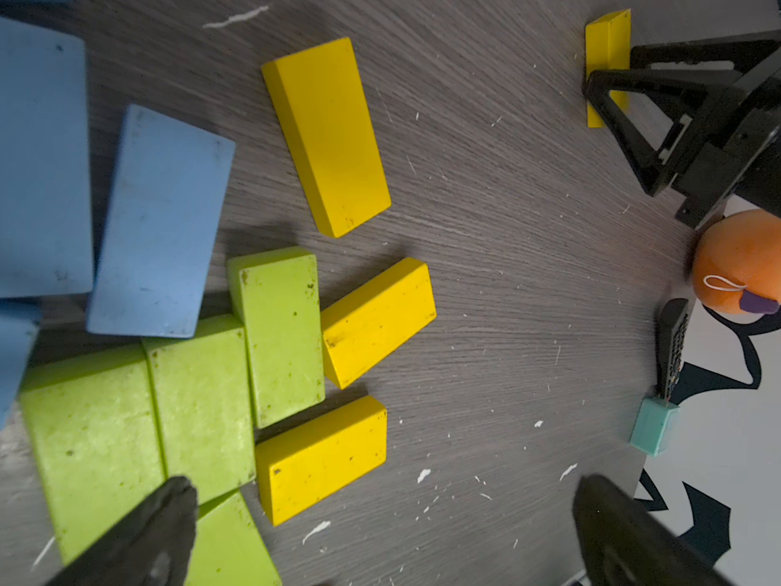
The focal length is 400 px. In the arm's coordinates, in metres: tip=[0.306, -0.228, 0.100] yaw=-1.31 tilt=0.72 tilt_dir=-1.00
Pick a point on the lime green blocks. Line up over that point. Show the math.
Lime green blocks: at (199, 401)
Spot straight below the gripper: (257, 381)
Offset right in the picture: about -0.021 m
Offset up in the picture: about 0.000 m
Picture right, in the arm's axes = (cos(yaw), sin(yaw)) = (cos(-1.31), sin(-1.31)) = (0.258, -0.966)
Picture up, in the arm's axes = (-sin(yaw), cos(yaw)) = (0.966, 0.258)
Move = offset right * picture right + offset up * picture up = -0.021 * (0.258, -0.966) + 0.000 * (0.966, 0.258) = (-0.005, 0.020) m
Goal = tip + move = (0.306, -0.228) + (-0.005, 0.020) = (0.301, -0.208) m
Distance to move = sqrt((-0.005)^2 + 0.020^2) = 0.021 m
Already lined up (within 0.02 m)? 0.021 >= 0.02, so no
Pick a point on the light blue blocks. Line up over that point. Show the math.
Light blue blocks: at (7, 149)
Spot straight below the gripper: (257, 381)
Offset right in the picture: about -0.055 m
Offset up in the picture: about 0.077 m
Picture right, in the arm's axes = (cos(yaw), sin(yaw)) = (cos(-1.31), sin(-1.31)) = (0.258, -0.966)
Picture up, in the arm's axes = (-sin(yaw), cos(yaw)) = (0.966, 0.258)
Move = offset right * picture right + offset up * picture up = -0.055 * (0.258, -0.966) + 0.077 * (0.966, 0.258) = (0.060, 0.073) m
Goal = tip + move = (0.306, -0.228) + (0.060, 0.073) = (0.366, -0.155) m
Distance to move = sqrt(0.060^2 + 0.073^2) = 0.094 m
Already lined up (within 0.02 m)? 0.094 >= 0.02, so no
